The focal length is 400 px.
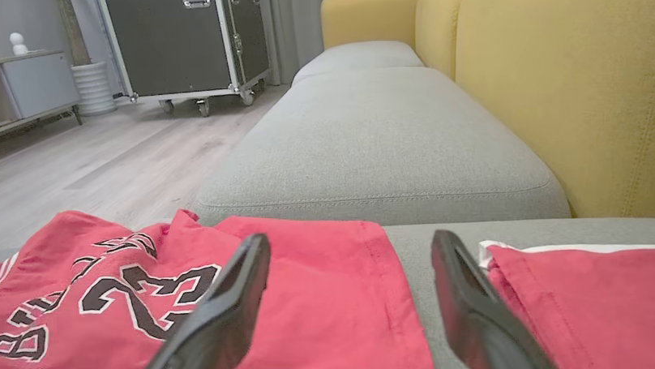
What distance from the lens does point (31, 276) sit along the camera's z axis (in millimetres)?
337

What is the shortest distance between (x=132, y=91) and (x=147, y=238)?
8.319 feet

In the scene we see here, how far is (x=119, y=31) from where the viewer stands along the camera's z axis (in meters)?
2.445

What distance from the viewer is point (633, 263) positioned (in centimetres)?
22.9

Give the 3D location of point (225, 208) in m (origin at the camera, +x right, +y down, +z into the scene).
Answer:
(-0.141, 0.034, 0.562)

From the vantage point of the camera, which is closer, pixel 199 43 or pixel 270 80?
pixel 199 43

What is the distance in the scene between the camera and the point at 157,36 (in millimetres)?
2437

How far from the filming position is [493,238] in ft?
1.160

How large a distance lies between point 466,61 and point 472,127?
62.6 cm

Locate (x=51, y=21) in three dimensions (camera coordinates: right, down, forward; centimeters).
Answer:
(-196.5, -115.9, 296.9)

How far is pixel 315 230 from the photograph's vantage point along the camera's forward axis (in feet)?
1.083

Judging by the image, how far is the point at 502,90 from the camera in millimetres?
873

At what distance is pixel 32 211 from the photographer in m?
1.478

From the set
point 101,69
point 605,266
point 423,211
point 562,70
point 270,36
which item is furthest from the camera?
point 270,36

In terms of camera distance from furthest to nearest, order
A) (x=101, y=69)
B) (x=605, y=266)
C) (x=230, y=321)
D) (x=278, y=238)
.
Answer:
1. (x=101, y=69)
2. (x=278, y=238)
3. (x=605, y=266)
4. (x=230, y=321)

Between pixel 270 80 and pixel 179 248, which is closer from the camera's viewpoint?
pixel 179 248

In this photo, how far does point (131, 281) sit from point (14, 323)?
0.252ft

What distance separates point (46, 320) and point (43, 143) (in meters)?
2.617

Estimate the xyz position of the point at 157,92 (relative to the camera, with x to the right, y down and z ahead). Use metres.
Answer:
(-1.049, -0.569, 2.565)

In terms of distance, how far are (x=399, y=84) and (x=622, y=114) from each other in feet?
2.195

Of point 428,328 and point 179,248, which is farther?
point 179,248

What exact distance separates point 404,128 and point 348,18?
2.068m

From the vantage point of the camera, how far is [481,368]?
0.235ft
